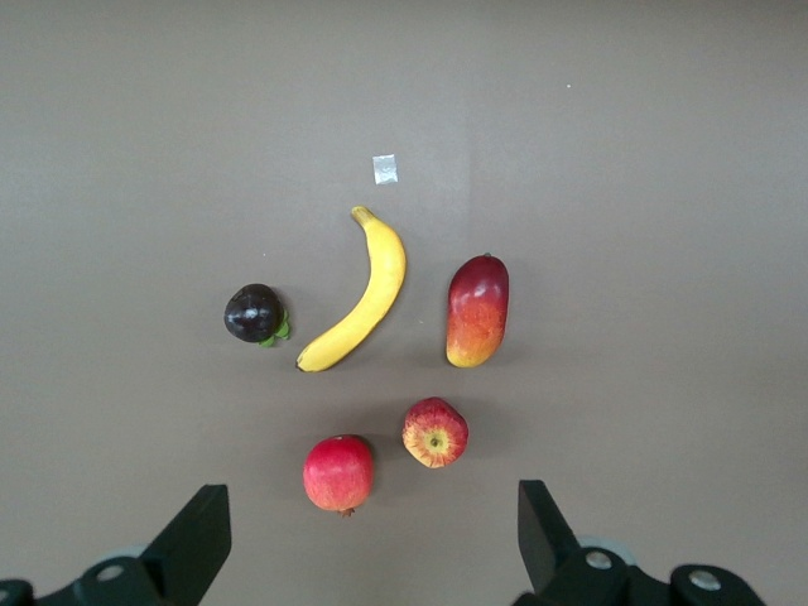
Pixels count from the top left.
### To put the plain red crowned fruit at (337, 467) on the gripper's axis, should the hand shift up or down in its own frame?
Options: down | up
down

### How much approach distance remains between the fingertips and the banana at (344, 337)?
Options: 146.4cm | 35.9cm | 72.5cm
35.9cm

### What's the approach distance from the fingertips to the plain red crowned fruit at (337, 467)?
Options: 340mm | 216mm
340mm

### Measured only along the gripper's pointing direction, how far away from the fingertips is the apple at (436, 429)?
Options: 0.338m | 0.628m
0.338m

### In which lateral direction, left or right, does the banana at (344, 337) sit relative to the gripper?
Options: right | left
left

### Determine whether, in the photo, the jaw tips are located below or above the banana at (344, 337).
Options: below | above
below

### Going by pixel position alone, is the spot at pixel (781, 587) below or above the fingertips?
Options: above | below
below

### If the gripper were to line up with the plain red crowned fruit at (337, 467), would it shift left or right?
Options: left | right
left

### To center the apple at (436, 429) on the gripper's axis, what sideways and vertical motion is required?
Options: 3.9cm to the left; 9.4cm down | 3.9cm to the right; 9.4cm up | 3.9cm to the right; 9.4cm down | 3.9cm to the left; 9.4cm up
3.9cm to the right; 9.4cm down

